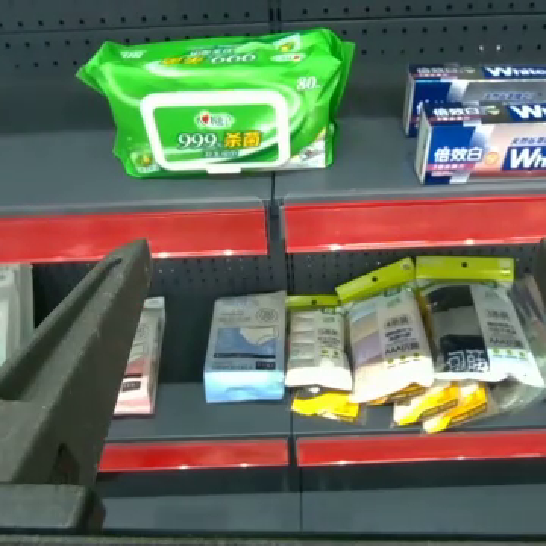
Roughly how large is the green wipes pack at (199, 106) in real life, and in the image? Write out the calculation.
Physical size ≈ 18.5 cm
Edges: (112, 112), (340, 97)
Apparent size = sqrt((340 - 112)^2 + (112 - 97)^2) = 228 px
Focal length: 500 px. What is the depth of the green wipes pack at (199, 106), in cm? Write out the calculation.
Depth = focal length * physical size / apparent size = 500 * 18.5 / 228 = 40.6 cm
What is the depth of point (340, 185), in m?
0.43
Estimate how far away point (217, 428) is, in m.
0.74
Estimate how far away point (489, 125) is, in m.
0.39
